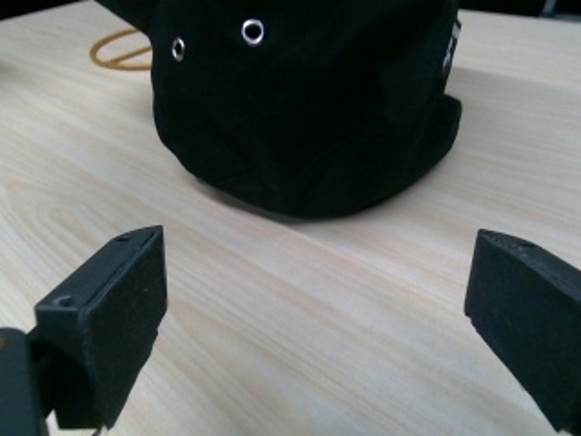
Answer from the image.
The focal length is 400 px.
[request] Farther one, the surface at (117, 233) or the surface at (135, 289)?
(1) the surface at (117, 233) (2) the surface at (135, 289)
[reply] 1
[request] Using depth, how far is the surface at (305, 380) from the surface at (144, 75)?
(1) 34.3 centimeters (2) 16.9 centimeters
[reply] 1
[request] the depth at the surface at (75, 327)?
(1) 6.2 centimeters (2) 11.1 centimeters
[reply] 1
